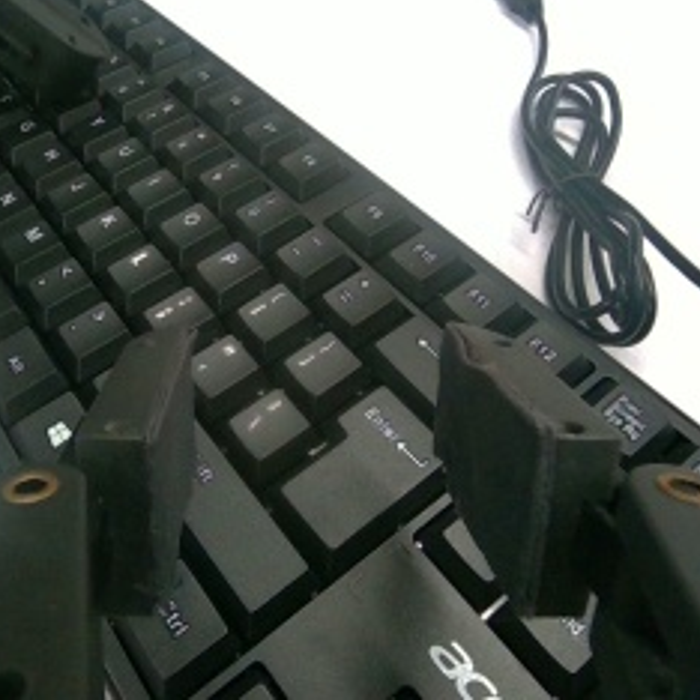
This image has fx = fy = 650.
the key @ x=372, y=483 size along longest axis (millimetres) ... 35
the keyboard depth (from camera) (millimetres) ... 185
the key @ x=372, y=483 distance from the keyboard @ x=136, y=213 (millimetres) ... 102
